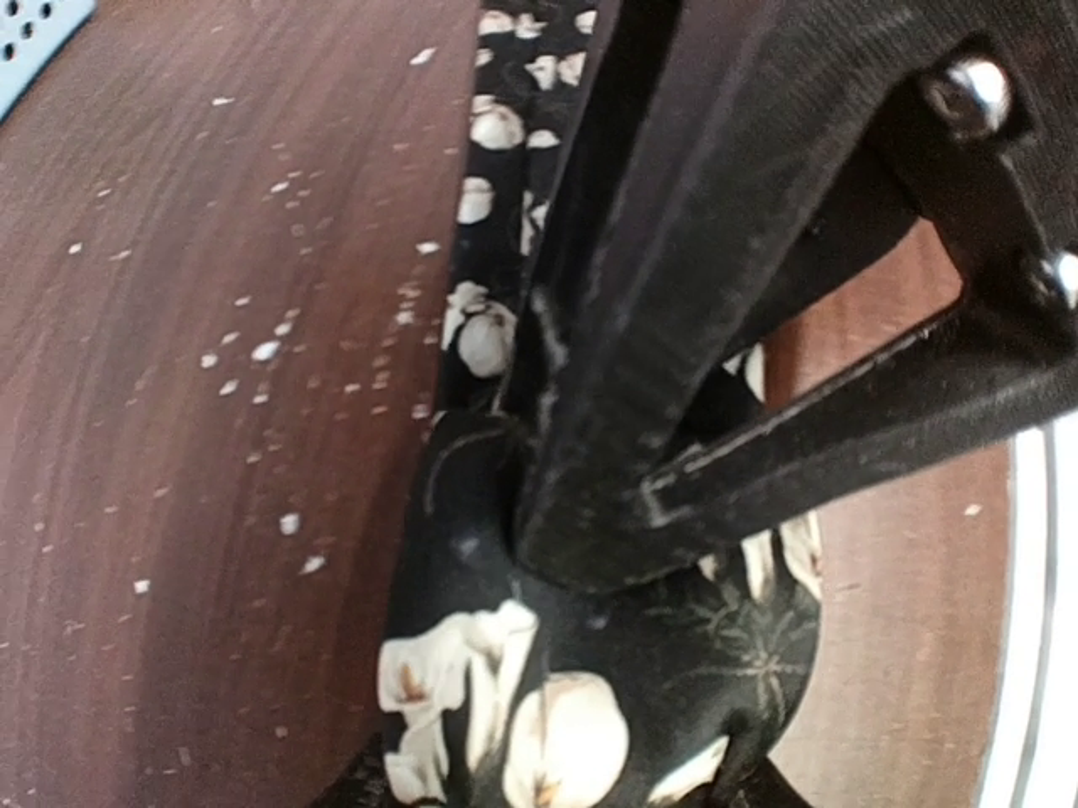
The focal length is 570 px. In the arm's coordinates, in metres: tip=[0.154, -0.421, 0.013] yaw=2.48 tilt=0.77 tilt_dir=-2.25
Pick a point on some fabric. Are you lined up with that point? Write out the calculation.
Fabric: pixel (529, 694)
Going straight down, the gripper lands at: (560, 709)
Offset right in the image ≈ -0.004 m
Offset up in the image ≈ 0.008 m
Image right, in the arm's axes = (cos(yaw), sin(yaw)) = (cos(2.48), sin(2.48)) = (-0.789, 0.614)
Image up, in the arm's axes = (-sin(yaw), cos(yaw)) = (-0.614, -0.789)
Move = offset right · image right + offset up · image up = -0.004 · (-0.789, 0.614) + 0.008 · (-0.614, -0.789) = (-0.002, -0.009) m
New position = tip + move = (0.154, -0.421) + (-0.002, -0.009) = (0.152, -0.430) m
Distance to move = √((-0.002)² + (-0.009)²) = 0.009 m
Lined up (within 0.02 m)? 0.009 < 0.02, so yes
